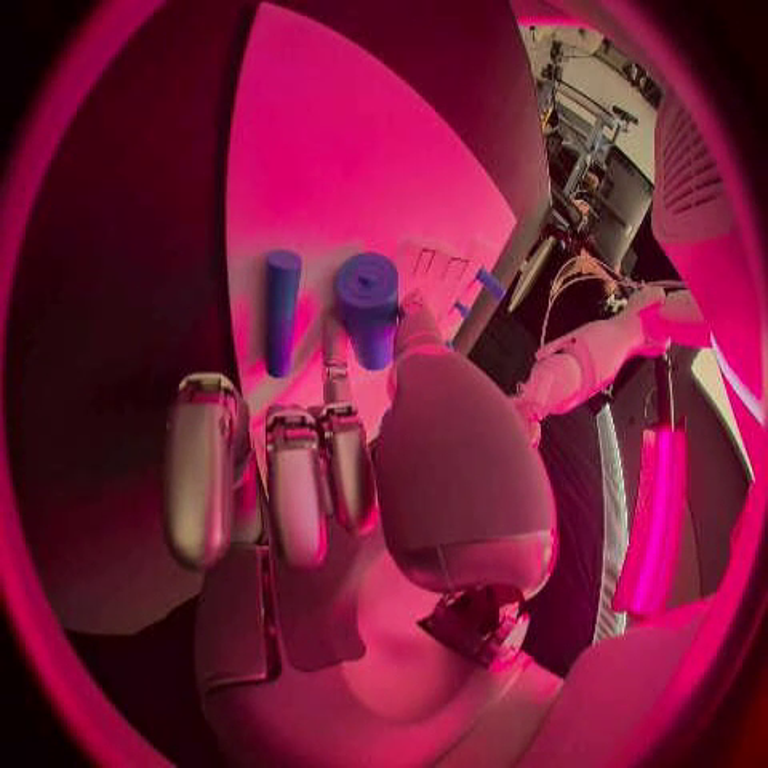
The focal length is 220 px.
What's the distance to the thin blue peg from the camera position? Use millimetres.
81
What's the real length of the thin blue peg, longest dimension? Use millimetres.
47
